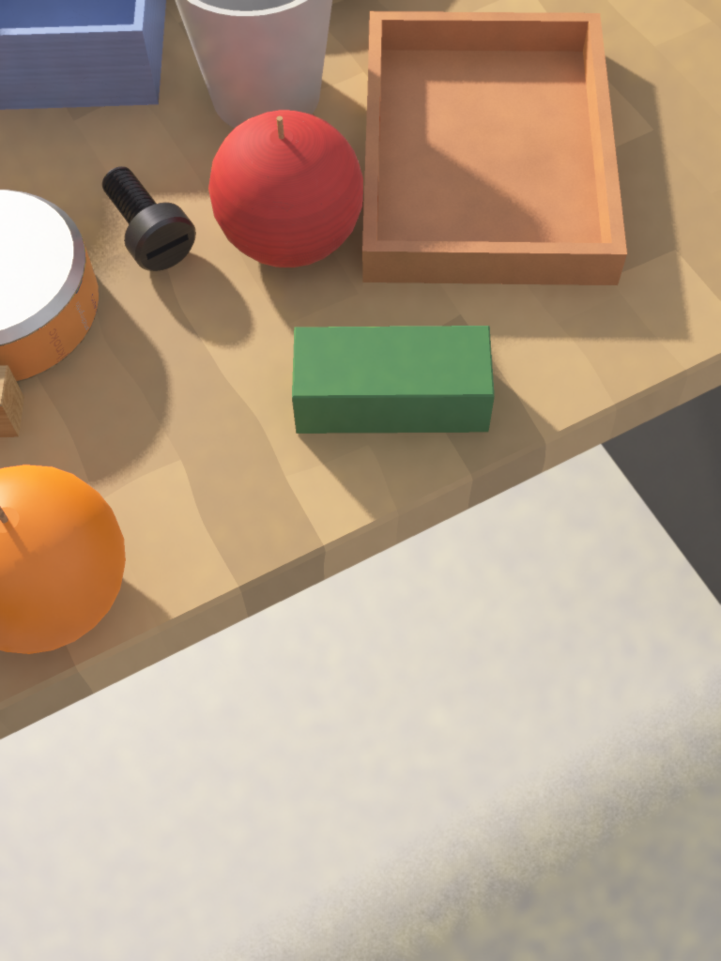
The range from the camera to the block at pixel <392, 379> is 44.9 cm.
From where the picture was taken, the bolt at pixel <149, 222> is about 48.8 cm away.
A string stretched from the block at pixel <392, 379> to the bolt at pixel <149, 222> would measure 13.1 cm.
